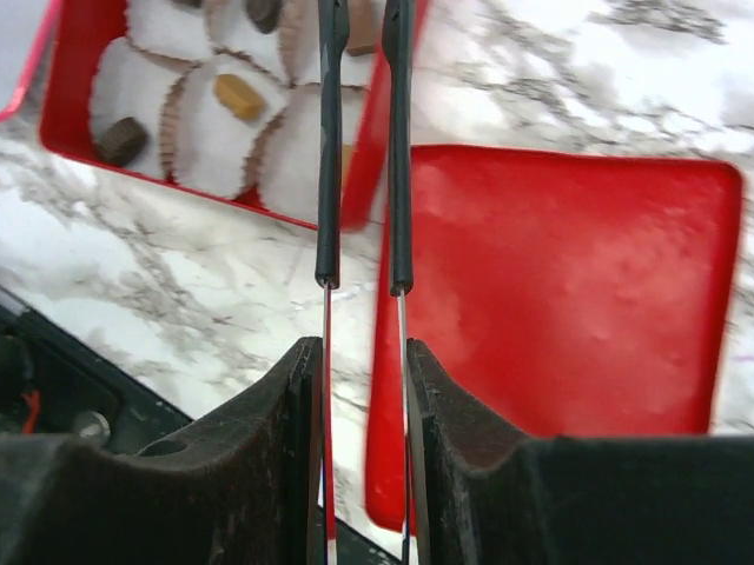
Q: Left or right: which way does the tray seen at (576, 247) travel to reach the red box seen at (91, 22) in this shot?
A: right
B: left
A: B
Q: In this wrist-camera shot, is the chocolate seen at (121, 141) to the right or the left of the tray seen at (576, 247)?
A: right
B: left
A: B
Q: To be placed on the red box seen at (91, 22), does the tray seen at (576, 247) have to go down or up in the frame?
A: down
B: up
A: B
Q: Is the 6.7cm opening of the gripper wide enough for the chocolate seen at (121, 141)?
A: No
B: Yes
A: B
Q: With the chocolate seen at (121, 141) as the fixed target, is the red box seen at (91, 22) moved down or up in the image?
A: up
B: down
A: B
